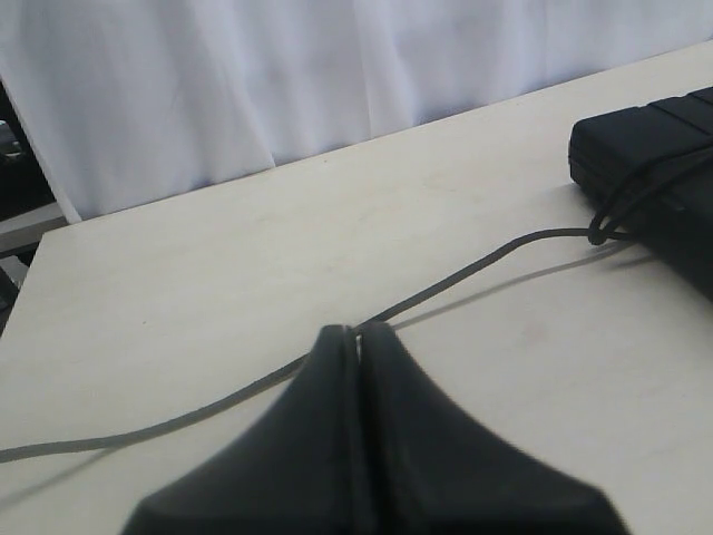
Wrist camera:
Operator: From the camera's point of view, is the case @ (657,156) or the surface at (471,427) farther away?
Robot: The case @ (657,156)
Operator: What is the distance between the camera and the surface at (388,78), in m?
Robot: Roughly 0.666 m
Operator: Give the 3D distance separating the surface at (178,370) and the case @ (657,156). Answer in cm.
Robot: Roughly 38.6 cm
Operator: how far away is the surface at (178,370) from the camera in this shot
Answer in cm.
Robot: Roughly 40.8 cm
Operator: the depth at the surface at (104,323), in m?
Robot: Roughly 0.476 m
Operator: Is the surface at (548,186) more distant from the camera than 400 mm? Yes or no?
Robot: Yes
